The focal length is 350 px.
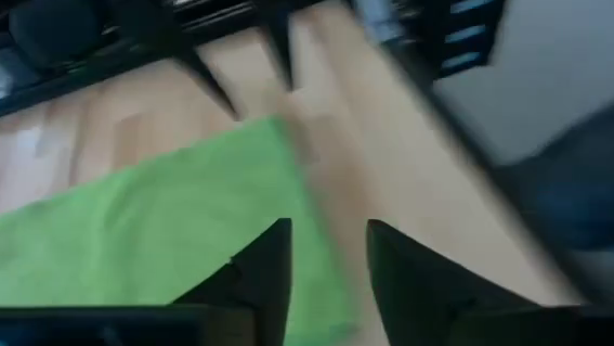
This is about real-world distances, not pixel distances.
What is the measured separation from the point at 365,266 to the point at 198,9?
35.3 cm

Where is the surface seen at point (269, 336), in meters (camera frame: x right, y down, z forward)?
(-0.008, 0.033, 0.070)

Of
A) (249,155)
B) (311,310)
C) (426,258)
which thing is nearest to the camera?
(426,258)

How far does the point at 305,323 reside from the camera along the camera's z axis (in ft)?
0.676

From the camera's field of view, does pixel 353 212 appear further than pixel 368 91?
No

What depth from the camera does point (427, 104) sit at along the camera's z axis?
286 mm

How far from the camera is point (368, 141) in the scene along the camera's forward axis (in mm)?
275

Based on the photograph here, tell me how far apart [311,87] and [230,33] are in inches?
5.77

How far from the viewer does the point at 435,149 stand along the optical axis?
0.260m

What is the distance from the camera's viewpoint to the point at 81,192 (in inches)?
11.79

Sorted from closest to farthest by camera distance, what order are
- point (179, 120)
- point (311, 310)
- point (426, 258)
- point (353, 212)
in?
point (426, 258)
point (311, 310)
point (353, 212)
point (179, 120)

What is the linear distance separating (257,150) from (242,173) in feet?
0.080

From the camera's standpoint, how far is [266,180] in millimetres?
271

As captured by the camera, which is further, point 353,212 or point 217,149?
point 217,149

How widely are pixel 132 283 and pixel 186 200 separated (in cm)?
7.1

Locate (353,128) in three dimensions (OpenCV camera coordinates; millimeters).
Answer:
(38, -36, 286)

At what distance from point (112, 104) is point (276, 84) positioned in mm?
182

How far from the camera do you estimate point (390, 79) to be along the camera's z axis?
31.1cm

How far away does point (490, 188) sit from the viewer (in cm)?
23.4

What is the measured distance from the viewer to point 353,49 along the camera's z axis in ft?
1.130

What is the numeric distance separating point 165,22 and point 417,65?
0.721 feet

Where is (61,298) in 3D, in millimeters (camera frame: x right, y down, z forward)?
(-176, 90, 244)

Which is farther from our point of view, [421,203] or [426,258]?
[421,203]
